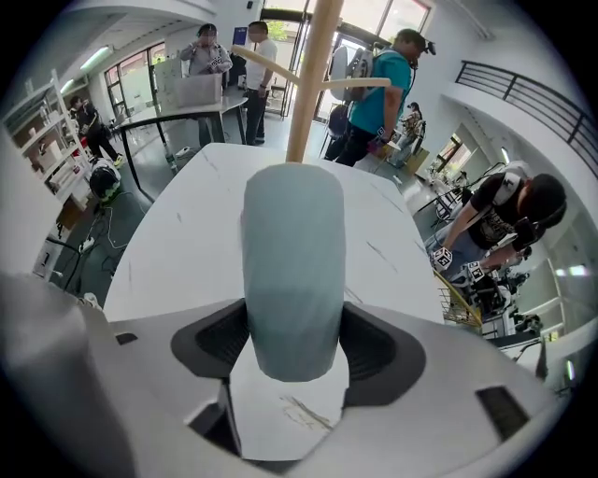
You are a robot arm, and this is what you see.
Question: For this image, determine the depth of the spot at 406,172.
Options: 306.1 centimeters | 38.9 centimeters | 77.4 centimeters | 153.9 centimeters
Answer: 306.1 centimeters

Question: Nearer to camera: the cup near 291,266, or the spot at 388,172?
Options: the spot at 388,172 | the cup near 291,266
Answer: the cup near 291,266

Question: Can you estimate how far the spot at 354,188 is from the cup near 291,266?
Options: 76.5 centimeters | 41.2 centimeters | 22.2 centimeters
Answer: 41.2 centimeters

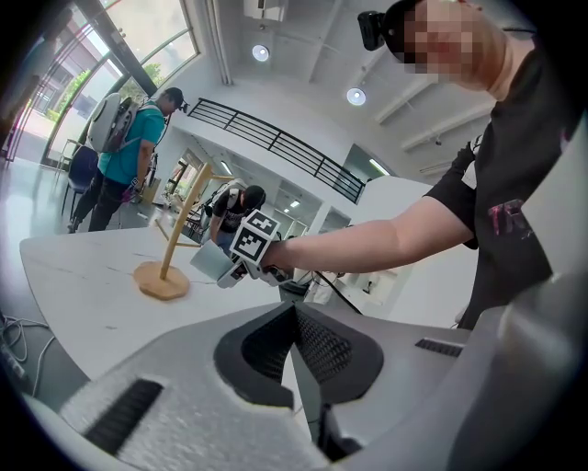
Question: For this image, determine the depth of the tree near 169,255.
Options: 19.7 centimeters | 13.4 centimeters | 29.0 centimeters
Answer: 29.0 centimeters

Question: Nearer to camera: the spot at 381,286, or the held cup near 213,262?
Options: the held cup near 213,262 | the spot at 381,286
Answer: the held cup near 213,262

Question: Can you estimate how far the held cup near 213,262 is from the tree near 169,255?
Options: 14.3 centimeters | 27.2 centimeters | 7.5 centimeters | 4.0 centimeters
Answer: 14.3 centimeters

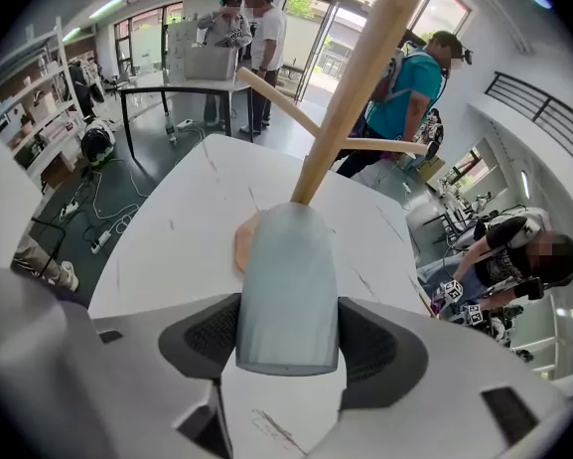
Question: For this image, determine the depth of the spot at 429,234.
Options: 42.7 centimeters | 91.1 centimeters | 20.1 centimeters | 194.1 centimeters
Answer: 194.1 centimeters

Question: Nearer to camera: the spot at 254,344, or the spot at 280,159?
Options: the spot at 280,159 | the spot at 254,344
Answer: the spot at 254,344

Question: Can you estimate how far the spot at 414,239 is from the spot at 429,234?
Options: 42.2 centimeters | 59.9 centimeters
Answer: 59.9 centimeters

